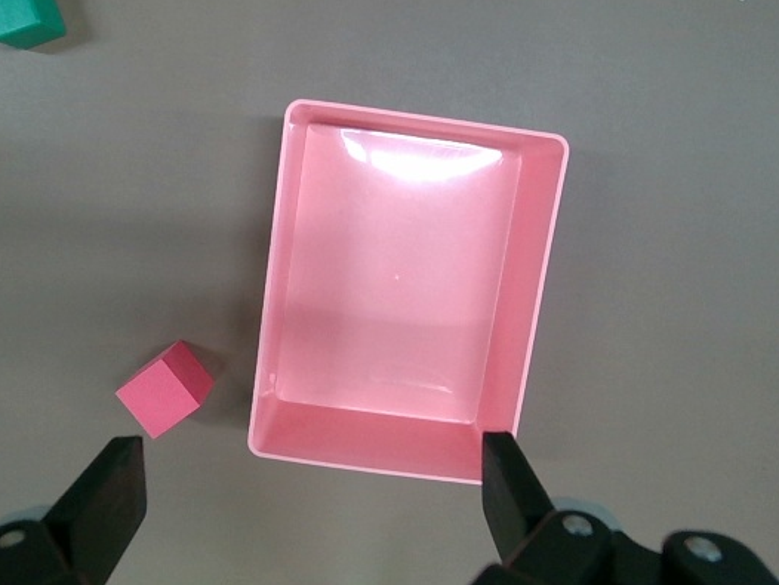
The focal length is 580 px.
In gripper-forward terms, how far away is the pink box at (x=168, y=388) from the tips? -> approximately 0.377 metres
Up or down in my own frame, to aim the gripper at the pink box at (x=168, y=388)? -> down
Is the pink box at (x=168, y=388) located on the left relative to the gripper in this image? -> yes
